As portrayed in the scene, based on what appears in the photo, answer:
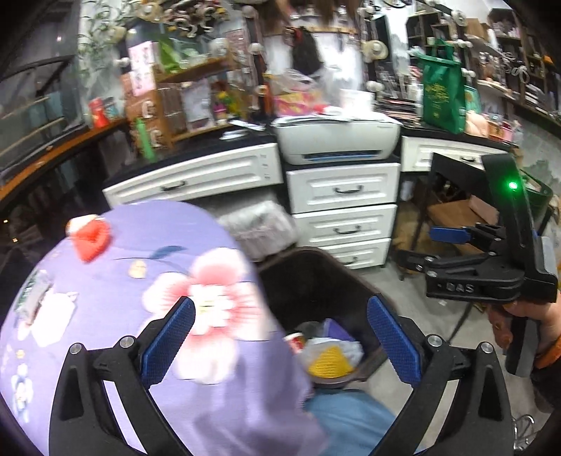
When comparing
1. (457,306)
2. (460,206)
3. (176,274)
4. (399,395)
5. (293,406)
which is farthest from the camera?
(457,306)

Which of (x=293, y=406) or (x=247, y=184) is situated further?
(x=247, y=184)

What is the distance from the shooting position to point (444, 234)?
200 millimetres

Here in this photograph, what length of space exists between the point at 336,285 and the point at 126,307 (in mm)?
414

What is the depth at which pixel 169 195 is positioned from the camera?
2.445 feet

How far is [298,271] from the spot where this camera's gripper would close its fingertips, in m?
0.392

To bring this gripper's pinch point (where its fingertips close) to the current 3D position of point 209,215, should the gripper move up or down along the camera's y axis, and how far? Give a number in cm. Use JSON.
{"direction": "up", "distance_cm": 6.8}

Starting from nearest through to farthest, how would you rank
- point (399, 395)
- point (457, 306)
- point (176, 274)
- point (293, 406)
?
point (293, 406)
point (176, 274)
point (399, 395)
point (457, 306)

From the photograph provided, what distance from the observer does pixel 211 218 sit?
0.337 meters

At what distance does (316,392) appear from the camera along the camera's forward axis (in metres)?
0.286

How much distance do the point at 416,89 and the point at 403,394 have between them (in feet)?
4.347

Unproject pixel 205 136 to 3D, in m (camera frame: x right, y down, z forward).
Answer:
(-0.326, -0.423, 0.813)

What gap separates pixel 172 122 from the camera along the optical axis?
2.761 feet

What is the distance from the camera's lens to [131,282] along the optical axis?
0.777ft

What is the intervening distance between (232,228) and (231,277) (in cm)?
58.5

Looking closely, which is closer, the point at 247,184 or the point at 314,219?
the point at 247,184

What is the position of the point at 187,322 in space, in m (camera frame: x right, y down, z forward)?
(-0.049, 0.045, 0.098)

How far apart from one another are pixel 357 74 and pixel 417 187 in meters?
0.688

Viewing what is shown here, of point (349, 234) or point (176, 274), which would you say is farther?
point (349, 234)

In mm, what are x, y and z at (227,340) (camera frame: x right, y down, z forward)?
(-48, 92, 169)

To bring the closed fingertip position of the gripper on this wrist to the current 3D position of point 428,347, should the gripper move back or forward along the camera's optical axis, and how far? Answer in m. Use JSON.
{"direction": "back", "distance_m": 0.072}

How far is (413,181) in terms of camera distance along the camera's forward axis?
97.9 centimetres

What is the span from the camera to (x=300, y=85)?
57.7 cm

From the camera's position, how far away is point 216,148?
659mm

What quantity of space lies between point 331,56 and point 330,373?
1.222 meters

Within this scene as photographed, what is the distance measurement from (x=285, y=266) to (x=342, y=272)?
132 mm

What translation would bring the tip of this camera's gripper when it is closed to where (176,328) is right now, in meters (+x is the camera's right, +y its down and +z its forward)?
(-0.049, 0.009, -0.045)
